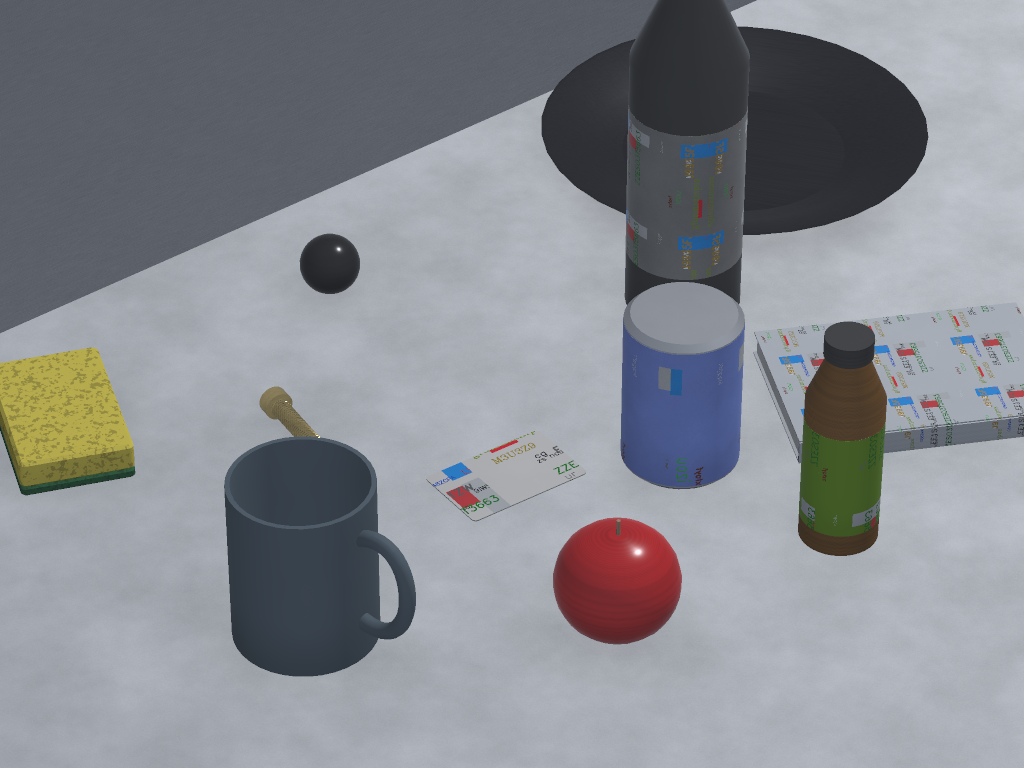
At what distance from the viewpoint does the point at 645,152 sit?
2.600m

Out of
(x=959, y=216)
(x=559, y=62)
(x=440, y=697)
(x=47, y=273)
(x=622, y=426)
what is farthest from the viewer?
(x=559, y=62)

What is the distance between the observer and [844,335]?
7.913ft

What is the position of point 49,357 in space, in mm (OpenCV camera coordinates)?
(-293, -17, 2601)

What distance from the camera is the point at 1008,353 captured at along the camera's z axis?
2.618 m

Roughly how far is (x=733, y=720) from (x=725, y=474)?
0.739ft

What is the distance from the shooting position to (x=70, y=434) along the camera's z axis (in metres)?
2.535

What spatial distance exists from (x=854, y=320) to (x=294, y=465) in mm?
436

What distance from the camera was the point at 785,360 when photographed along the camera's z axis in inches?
102.84

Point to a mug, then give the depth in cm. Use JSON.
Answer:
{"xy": [308, 557], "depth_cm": 233.5}

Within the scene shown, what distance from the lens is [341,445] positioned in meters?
2.386

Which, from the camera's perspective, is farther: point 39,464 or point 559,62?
point 559,62

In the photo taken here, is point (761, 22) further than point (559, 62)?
No

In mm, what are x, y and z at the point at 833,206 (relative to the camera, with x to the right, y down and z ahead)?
(216, -119, 2760)

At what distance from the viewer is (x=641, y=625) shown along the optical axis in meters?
2.378

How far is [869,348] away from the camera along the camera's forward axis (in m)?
2.404

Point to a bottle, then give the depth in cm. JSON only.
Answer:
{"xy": [843, 445], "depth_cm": 242.9}

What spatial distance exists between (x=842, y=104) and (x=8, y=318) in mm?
1371

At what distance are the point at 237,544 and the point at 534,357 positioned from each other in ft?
1.164
